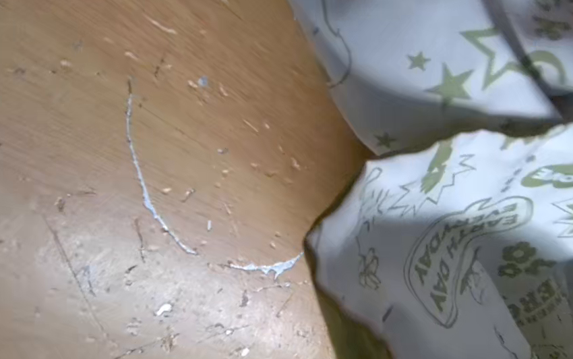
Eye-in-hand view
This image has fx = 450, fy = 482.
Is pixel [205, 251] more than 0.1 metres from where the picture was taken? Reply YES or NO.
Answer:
YES
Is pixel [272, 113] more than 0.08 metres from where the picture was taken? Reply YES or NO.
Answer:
YES
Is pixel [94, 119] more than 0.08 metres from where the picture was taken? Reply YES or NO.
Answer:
YES
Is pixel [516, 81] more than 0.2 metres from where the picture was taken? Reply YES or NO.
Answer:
NO
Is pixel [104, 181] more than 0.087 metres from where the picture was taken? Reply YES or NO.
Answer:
YES
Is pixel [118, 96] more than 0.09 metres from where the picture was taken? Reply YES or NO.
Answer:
YES
